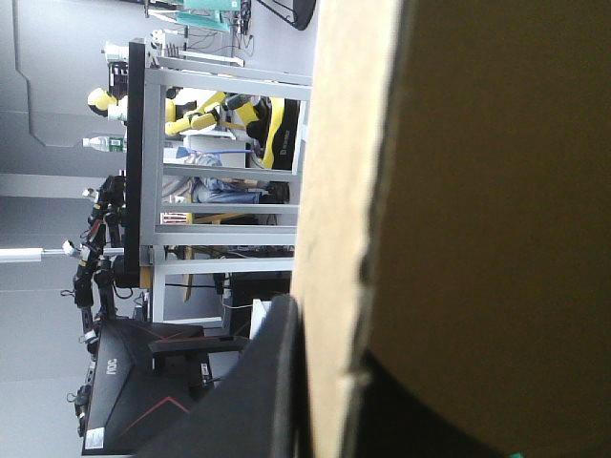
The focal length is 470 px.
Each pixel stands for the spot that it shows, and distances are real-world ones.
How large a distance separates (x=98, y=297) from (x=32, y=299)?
198.0cm

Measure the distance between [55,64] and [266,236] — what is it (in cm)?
404.9

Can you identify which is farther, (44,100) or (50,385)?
(44,100)

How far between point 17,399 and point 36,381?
0.469 ft

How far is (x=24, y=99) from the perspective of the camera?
4.912 metres

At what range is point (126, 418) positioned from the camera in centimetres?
132.9

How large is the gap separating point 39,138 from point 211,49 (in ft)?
6.745

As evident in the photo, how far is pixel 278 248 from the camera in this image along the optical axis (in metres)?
2.118

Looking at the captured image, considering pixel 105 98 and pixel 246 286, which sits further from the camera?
pixel 105 98

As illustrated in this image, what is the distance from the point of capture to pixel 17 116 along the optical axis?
494.8 centimetres

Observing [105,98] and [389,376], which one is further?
[105,98]

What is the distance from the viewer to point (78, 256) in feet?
5.570

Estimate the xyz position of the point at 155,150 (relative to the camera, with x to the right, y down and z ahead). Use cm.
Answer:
(-49.1, -18.6, 159.5)

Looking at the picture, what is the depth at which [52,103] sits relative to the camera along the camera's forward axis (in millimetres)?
4971

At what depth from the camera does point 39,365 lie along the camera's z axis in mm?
2896

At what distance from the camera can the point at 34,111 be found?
4976 mm

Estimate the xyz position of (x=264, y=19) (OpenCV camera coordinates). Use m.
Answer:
(-0.305, -1.575, 4.011)
